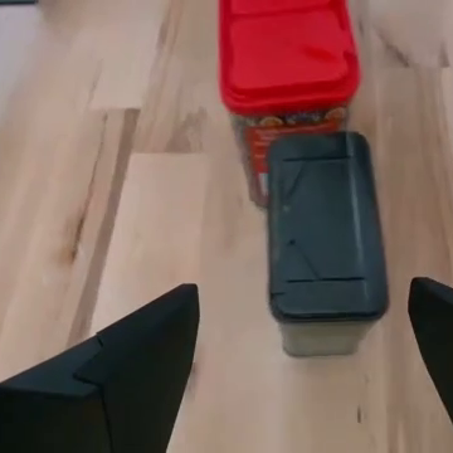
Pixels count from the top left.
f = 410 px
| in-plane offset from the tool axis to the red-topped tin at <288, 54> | 0.4 centimetres left and 6.4 centimetres up |
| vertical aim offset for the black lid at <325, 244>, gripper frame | 1.5 centimetres up |
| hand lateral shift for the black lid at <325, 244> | 0.5 centimetres right |
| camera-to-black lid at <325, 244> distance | 10.9 centimetres |
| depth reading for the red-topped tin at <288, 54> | 13.7 centimetres |
